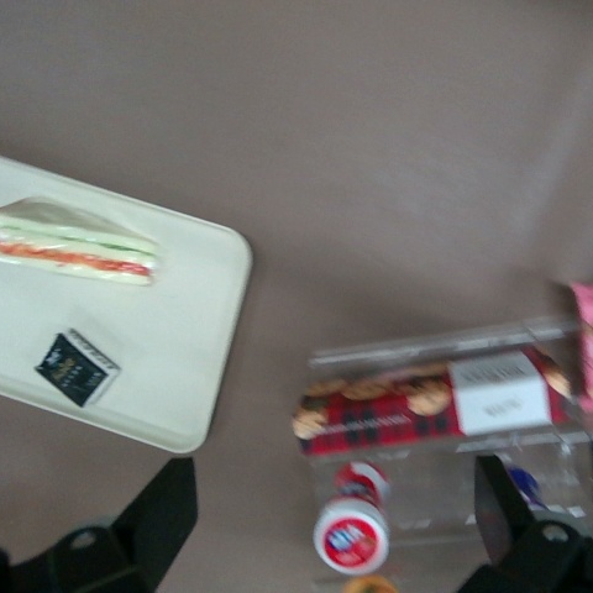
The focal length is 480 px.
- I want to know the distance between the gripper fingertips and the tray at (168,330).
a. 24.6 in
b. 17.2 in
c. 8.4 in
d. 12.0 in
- b
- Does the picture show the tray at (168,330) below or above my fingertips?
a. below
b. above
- b
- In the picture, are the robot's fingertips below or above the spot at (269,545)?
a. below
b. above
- b
